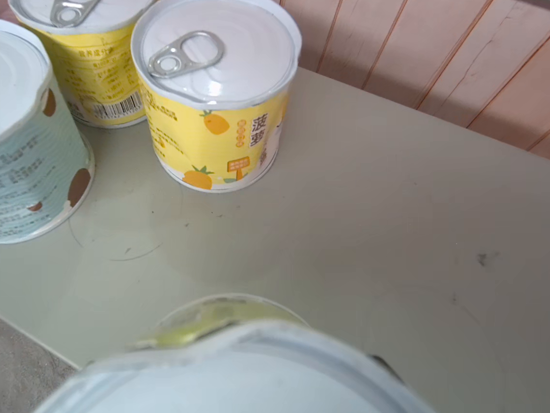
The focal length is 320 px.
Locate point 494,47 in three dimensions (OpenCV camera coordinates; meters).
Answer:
(0.235, -0.164, 0.390)

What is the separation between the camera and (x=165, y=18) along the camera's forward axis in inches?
5.54

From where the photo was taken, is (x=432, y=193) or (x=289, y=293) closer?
(x=289, y=293)

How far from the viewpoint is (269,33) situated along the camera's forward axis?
146 mm

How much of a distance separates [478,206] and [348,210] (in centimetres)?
7.4

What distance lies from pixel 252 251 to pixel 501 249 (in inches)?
5.11

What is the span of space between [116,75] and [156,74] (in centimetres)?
4.7

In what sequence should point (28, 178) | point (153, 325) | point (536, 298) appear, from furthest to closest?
point (536, 298), point (153, 325), point (28, 178)

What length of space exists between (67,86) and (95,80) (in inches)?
0.73

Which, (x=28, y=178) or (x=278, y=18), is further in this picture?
(x=278, y=18)

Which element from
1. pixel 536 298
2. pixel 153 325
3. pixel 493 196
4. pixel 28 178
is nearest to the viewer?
pixel 28 178

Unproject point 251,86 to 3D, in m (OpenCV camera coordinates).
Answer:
(-0.011, -0.046, 0.130)

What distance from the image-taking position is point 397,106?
22.4 centimetres

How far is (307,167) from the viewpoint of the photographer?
191 millimetres

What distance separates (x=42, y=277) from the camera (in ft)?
0.454

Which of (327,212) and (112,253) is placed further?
(327,212)

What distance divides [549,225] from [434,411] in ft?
0.392

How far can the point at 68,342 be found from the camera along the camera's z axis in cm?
13.0

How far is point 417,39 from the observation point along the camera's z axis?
0.410m

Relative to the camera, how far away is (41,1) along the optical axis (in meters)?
0.135

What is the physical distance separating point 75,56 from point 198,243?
102mm

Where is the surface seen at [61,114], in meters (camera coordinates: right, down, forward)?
(-0.092, -0.037, 0.125)

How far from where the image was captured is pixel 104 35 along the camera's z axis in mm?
134
